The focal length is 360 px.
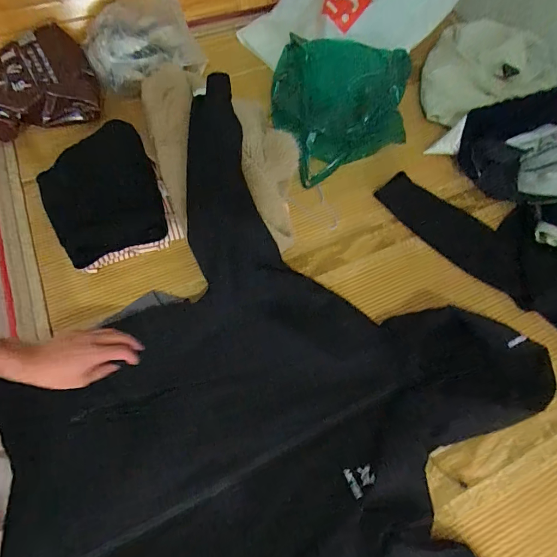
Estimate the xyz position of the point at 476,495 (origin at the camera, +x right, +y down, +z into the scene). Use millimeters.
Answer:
(322, 352, 584)

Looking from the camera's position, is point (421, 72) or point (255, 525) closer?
point (255, 525)

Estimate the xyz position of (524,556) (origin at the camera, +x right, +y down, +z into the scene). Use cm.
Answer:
(37.8, 42.8, 55.3)

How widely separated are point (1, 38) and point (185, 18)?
1.664 feet

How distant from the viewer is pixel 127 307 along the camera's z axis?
0.698 metres

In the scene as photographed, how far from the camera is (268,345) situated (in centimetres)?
64.3

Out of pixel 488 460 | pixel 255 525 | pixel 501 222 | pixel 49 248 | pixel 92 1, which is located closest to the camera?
pixel 255 525

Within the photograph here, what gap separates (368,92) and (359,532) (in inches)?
33.86

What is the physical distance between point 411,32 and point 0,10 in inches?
43.95

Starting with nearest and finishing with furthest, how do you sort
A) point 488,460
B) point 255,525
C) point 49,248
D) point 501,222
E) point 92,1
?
1. point 255,525
2. point 488,460
3. point 49,248
4. point 501,222
5. point 92,1

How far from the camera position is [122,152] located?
0.843 meters

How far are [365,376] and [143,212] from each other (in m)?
0.578

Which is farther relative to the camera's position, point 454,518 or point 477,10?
point 477,10

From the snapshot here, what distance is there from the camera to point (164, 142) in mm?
813

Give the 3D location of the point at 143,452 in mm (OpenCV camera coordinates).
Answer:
(-220, 283, 585)

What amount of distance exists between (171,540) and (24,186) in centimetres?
76.7

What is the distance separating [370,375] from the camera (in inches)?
25.13

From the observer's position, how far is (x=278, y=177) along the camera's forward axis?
2.430 feet

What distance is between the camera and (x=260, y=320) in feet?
2.128

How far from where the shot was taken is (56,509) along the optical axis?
0.548m

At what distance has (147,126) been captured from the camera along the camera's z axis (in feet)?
2.665

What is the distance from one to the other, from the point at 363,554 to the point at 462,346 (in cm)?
36.4

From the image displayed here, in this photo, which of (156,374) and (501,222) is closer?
(156,374)
